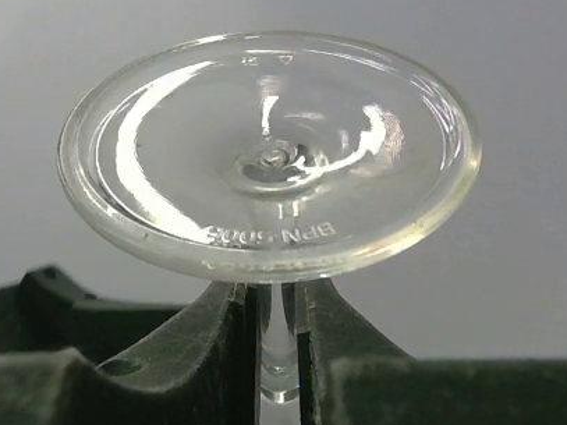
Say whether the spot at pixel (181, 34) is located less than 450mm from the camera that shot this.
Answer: no
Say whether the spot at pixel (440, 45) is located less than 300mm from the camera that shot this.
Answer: no
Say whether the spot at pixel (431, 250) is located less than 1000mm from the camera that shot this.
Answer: yes
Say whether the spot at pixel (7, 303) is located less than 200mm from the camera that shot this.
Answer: no
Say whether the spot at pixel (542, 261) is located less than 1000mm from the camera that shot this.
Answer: yes
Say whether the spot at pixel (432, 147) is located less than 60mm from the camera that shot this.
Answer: no
